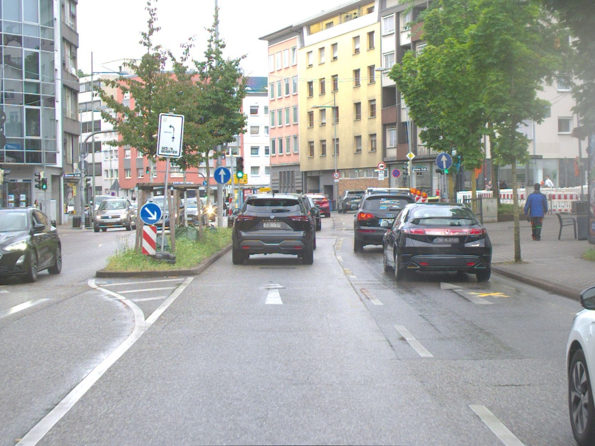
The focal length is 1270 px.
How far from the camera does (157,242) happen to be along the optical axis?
24750 millimetres

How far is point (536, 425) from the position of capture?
28.4 ft

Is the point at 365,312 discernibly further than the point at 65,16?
No

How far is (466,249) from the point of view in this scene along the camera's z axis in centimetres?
2283

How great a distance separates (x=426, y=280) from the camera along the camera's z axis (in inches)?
907

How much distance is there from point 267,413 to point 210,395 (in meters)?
0.96

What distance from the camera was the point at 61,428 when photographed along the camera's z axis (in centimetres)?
835

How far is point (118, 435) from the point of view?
8185mm

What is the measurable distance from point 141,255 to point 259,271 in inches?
90.6

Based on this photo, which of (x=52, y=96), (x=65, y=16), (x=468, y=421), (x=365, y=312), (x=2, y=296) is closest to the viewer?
(x=468, y=421)

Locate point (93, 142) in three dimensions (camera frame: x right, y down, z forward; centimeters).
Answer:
(-1108, -435, 6897)

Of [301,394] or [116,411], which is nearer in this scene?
[116,411]

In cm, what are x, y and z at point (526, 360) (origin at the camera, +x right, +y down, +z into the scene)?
(213, 127, 1187)

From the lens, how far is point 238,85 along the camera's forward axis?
39214mm

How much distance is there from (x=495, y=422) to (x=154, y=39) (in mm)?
18633

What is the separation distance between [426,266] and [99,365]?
12.2m

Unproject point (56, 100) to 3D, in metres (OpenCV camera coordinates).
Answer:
(-11.87, -6.00, 62.60)

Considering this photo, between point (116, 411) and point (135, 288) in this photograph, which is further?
point (135, 288)

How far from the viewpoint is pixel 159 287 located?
20.7 metres

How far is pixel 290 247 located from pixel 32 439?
20.1 m

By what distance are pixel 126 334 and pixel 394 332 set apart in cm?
306

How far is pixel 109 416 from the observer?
8.81 metres

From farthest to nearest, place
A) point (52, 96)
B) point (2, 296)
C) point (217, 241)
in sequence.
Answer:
point (52, 96) > point (217, 241) > point (2, 296)
